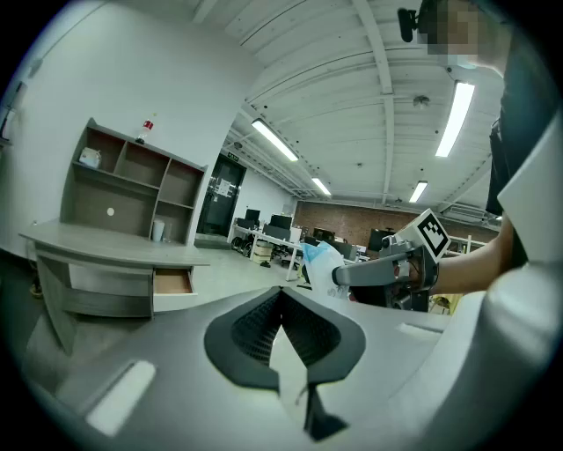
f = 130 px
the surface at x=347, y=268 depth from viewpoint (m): 0.16
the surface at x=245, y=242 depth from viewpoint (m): 3.80
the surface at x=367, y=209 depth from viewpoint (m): 4.53
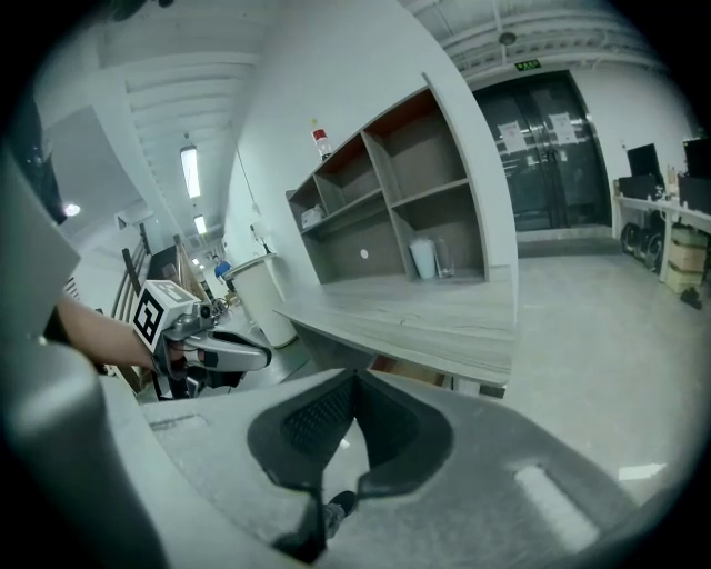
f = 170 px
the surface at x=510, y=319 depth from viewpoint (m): 0.25
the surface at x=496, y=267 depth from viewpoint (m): 0.45
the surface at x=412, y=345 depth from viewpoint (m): 0.30
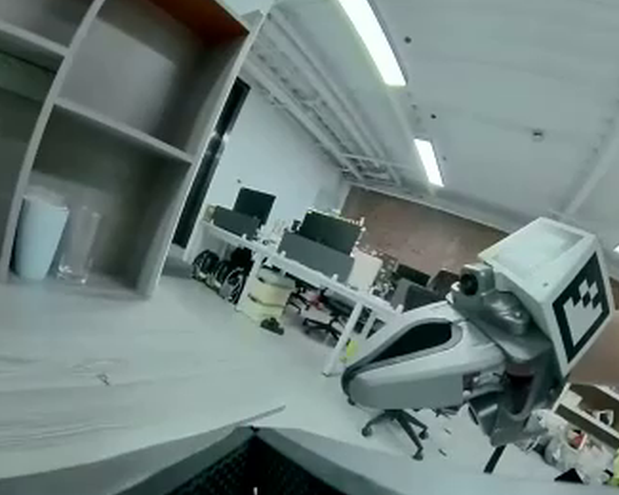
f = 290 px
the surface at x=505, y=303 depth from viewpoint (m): 0.18
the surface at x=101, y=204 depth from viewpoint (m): 0.47
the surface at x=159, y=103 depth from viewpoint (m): 0.50
